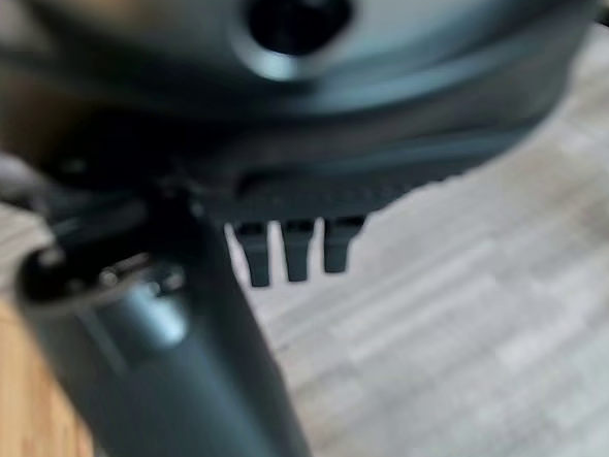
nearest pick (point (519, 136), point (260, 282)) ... point (519, 136)
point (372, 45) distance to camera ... 4.8 cm
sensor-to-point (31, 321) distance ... 5.2 cm
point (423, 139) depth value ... 5.9 cm
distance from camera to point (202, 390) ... 6.1 cm
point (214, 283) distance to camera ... 6.5 cm
